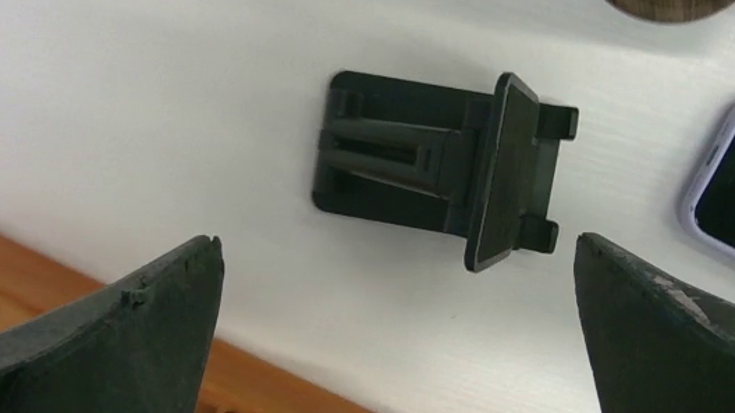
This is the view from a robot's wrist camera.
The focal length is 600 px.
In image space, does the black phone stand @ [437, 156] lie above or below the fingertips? In the image, the black phone stand @ [437, 156] is above the fingertips.
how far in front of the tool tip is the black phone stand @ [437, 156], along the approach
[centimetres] For the fingertips to be even with the black phone stand @ [437, 156], the arm must advance 6.5 centimetres.
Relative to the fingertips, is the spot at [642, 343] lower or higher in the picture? The spot at [642, 343] is lower in the picture.
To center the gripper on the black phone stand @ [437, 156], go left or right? With the gripper as reference, the black phone stand @ [437, 156] sits to the right.
